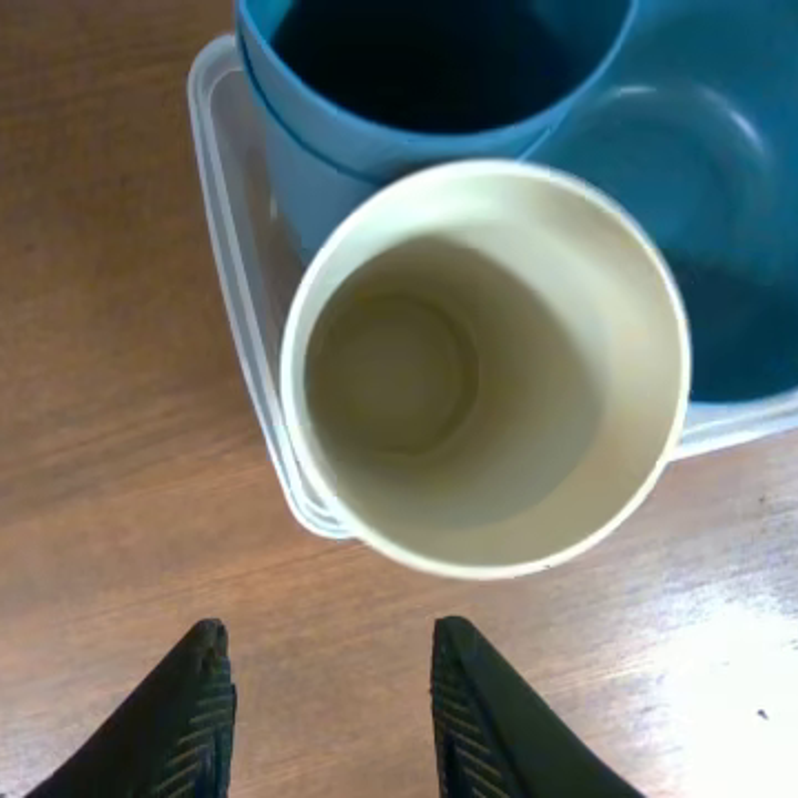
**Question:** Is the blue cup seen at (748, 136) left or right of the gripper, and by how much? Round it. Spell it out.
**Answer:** Right: seven inches

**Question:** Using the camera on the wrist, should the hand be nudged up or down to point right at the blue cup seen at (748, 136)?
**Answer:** Up

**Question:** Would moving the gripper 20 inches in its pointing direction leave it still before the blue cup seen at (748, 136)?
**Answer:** No

